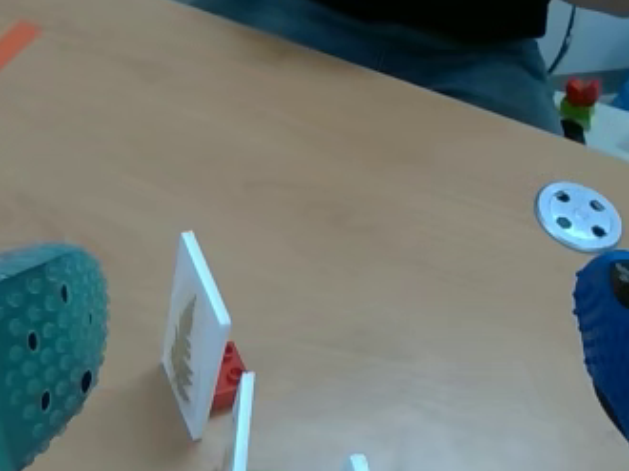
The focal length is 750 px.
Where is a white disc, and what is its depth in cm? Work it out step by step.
Position in the image: (580, 220)
Edge pixels: (536, 196), (618, 237)
Size in the image = √((618 - 536)² + (237 - 196)²) = 92 px
Actual size ≈ 7.8 cm
Distance from the camera = focal length × actual size / size in the image = 750 × 7.8 / 92 = 63.6 cm
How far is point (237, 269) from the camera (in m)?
0.507
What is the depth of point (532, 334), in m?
0.541
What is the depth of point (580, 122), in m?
1.664
